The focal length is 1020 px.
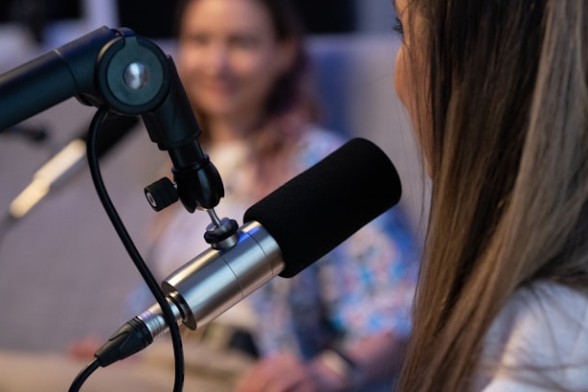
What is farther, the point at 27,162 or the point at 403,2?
the point at 27,162

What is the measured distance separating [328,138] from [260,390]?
1.86ft

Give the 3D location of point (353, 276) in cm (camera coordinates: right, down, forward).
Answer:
(10, 13, 164)

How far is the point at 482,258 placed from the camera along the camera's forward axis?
629 mm

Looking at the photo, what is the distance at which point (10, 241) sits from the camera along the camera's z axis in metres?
2.05

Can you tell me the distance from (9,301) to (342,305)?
2.38 feet

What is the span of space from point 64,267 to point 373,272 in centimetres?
65

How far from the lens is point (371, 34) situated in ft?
9.13

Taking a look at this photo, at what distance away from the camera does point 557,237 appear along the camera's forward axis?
0.59 meters

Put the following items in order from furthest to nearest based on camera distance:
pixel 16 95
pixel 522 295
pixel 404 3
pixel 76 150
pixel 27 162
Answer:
1. pixel 27 162
2. pixel 76 150
3. pixel 404 3
4. pixel 522 295
5. pixel 16 95

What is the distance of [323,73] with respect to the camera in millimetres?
1857

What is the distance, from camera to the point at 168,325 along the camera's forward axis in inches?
23.8

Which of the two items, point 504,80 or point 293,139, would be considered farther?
point 293,139

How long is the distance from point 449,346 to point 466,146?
0.13 m

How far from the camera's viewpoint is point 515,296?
23.3 inches

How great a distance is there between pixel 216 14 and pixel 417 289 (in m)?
1.26

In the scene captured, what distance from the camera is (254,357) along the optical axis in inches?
64.9

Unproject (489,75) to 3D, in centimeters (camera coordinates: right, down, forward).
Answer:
(12, -8, 63)

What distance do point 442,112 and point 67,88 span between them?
270mm

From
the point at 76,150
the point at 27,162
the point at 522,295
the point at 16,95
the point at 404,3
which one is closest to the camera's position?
the point at 16,95

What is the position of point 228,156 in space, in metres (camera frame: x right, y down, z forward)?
(-0.12, -0.07, 1.88)

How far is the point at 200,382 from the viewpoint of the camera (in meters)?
1.54

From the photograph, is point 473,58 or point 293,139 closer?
point 473,58
